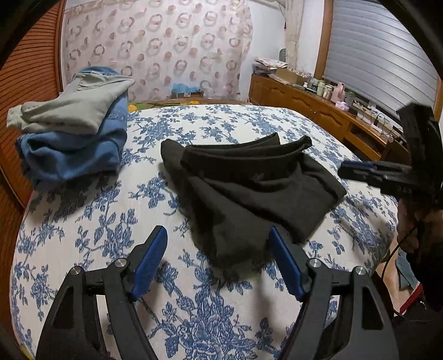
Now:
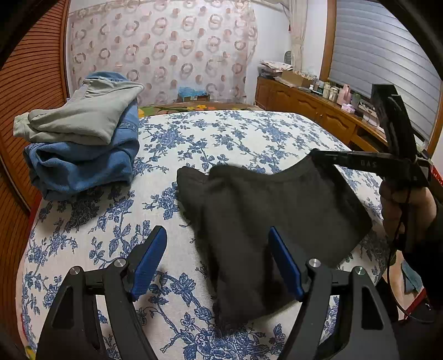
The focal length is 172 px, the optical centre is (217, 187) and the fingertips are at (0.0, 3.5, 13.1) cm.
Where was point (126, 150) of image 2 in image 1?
[114, 140]
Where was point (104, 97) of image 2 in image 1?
[95, 90]
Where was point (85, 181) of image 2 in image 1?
[73, 170]
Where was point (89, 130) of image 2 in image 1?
[78, 120]
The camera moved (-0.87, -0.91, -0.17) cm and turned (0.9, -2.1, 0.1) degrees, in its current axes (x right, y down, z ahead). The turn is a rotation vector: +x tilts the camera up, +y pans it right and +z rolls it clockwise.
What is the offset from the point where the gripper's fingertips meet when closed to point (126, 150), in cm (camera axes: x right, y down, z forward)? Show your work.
In image 1: (114, 140)
Lens distortion: too large to triangulate
Estimated depth ≈ 17.1 cm
Right of the camera ≈ -10.1 cm
Down from the camera ≈ -4.1 cm
From the fingertips = (right, down, depth) − fingertips = (-10.1, -4.1, 17.1) − (0.0, 3.5, 13.1) = (-10.1, -7.6, 4.0) cm
Between the fingers? no
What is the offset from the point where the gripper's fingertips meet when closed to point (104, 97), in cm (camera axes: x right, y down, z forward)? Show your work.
In image 1: (95, 90)
Lens distortion: too large to triangulate
Estimated depth ≈ 18.3 cm
Right of the camera ≈ -16.2 cm
Down from the camera ≈ -13.0 cm
From the fingertips = (right, down, depth) − fingertips = (-16.2, -13.0, 18.3) − (0.0, 3.5, 13.1) = (-16.2, -16.5, 5.2) cm
Between the fingers? no
